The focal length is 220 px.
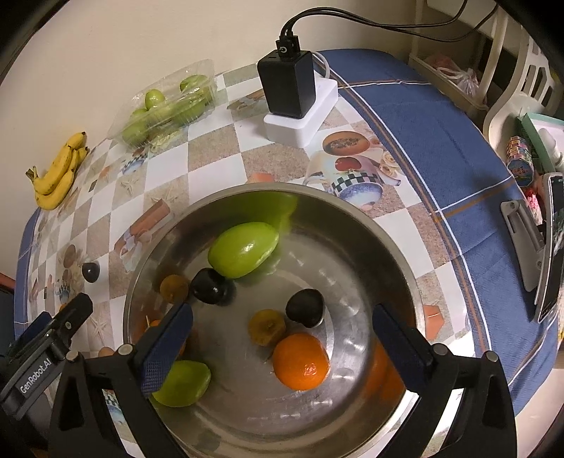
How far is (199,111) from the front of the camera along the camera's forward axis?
0.805ft

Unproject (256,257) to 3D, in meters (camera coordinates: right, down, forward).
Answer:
(-0.018, 0.010, 0.153)

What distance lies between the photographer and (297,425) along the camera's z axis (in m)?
0.125

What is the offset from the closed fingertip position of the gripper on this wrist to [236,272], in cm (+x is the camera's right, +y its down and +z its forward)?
(-3.3, -1.5, 2.3)

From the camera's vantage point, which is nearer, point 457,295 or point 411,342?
point 411,342

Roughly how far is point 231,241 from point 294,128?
12.6 cm

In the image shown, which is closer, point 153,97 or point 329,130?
point 329,130

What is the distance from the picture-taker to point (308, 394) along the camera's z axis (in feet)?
0.440

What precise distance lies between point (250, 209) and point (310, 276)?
7.1 centimetres

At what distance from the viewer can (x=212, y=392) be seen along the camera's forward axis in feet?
0.468

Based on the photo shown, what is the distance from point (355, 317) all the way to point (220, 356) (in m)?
0.111

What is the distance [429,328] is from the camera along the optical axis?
5.23 inches

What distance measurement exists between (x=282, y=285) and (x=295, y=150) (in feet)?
0.453

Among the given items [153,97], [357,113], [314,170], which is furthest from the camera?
[153,97]

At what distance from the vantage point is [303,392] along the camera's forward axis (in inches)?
5.32

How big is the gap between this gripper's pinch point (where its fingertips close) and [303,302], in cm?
1.8

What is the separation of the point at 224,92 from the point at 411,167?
0.296m

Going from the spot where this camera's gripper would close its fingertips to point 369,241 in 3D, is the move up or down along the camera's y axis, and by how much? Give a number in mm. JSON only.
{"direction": "up", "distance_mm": 37}

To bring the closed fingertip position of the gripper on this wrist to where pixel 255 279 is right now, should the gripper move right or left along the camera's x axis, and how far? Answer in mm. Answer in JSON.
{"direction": "left", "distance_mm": 22}

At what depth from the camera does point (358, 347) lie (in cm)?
14.0

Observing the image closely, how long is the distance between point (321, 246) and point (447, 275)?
0.380 ft

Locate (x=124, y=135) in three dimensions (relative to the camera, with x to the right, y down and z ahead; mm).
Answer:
(-230, -158, 228)

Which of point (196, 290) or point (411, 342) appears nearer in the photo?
point (411, 342)

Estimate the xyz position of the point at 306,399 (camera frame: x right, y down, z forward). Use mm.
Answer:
(19, 120, 133)

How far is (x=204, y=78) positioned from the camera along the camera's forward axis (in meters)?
0.265

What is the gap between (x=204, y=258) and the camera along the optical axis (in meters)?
0.181

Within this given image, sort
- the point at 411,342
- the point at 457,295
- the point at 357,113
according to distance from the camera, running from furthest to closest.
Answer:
the point at 357,113 → the point at 457,295 → the point at 411,342
